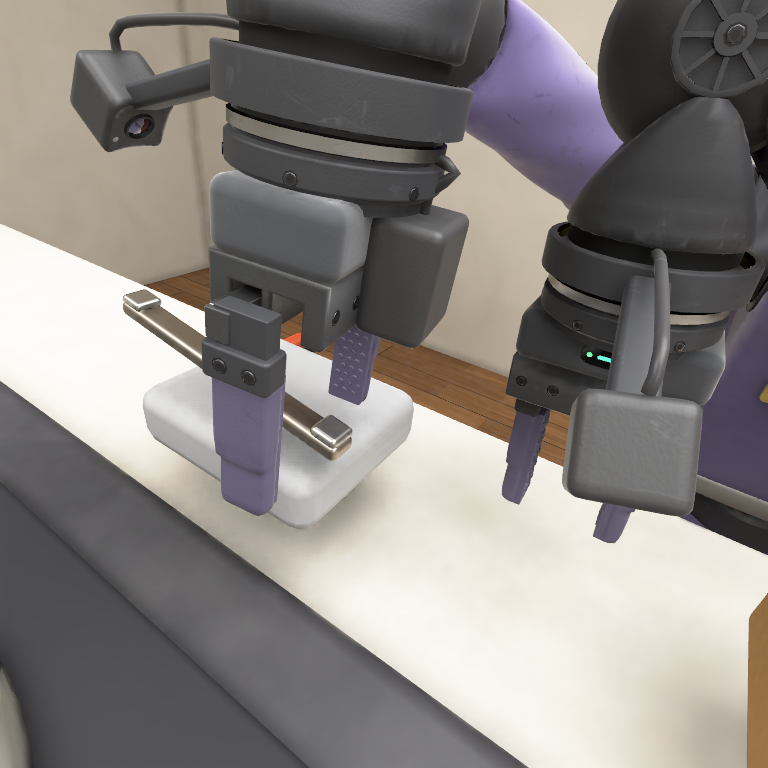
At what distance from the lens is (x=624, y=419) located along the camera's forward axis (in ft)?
0.33

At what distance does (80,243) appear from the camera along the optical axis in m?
2.13

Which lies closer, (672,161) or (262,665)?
(672,161)

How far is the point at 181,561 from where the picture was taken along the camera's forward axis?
223mm

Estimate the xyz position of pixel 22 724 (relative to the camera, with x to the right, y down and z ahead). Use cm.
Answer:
(-11.0, 10.4, 14.8)

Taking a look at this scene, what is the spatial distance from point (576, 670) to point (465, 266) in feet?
5.75

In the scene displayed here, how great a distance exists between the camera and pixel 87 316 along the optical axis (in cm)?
48.9

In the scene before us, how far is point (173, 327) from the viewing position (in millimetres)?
233

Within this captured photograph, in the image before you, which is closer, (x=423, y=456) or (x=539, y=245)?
(x=423, y=456)

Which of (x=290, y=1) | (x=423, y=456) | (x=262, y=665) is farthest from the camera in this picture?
(x=423, y=456)

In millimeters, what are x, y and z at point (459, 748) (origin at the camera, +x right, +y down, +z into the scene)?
(26, 127, 168)

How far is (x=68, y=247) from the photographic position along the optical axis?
6.885 feet

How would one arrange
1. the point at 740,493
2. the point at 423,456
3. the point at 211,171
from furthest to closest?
the point at 211,171
the point at 740,493
the point at 423,456

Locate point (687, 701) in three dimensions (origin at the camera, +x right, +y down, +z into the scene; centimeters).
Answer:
(13.6, 14.2, 21.7)

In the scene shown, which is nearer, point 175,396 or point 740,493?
point 175,396

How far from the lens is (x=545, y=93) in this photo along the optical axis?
0.982 feet

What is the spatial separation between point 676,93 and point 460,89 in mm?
61

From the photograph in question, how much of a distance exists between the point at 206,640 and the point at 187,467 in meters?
0.14

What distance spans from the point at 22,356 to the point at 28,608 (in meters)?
0.31

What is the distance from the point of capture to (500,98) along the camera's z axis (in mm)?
304

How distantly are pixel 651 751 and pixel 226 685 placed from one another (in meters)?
0.17

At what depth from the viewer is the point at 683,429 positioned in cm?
9.7

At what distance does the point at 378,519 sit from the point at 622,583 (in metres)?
0.14
